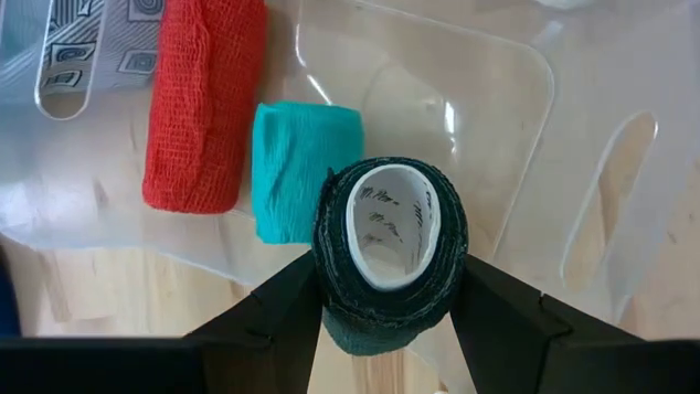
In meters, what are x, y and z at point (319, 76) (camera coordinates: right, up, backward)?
(-0.015, 0.060, -0.178)

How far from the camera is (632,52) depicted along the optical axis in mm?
157

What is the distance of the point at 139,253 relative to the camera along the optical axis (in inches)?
7.94

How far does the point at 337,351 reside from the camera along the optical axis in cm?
19.0

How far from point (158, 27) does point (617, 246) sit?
0.766 feet

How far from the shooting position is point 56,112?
200 millimetres

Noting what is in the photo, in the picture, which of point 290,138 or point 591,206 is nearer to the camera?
point 290,138

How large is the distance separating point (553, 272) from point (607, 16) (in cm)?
11.9

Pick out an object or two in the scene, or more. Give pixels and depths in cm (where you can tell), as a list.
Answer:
- clear tray [517,120]
- red roll [204,103]: 14.7 cm
- teal roll [298,163]: 12.8 cm
- dark green bandage roll [390,254]

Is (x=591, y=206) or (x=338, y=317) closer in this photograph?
(x=338, y=317)

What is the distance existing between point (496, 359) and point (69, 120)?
23.9 cm

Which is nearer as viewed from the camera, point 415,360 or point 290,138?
point 290,138

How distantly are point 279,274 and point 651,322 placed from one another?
0.601 feet

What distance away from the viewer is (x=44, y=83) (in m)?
0.165

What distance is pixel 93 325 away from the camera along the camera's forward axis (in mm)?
210

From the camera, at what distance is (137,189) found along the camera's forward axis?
19.8cm

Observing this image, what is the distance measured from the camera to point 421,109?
17.3 cm

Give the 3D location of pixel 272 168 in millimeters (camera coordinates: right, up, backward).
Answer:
(-27, 10, -127)
